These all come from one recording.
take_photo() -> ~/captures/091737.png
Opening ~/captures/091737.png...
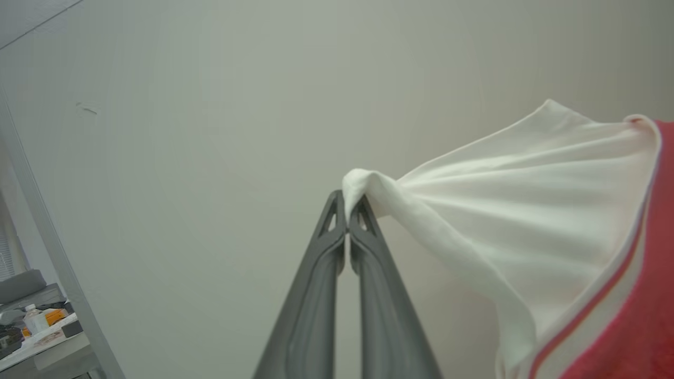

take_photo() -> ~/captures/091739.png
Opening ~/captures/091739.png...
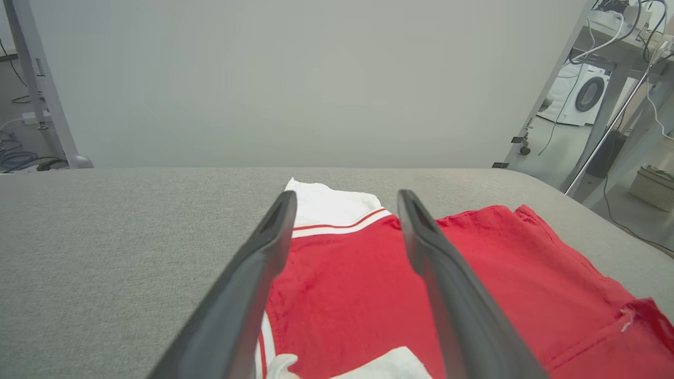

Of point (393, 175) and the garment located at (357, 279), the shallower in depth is the garment located at (357, 279).
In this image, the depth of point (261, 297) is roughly 71 mm.
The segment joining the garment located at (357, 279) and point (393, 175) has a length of 270 mm.
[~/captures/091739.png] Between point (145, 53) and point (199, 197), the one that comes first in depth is point (199, 197).
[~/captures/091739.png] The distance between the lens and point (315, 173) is 447 mm.
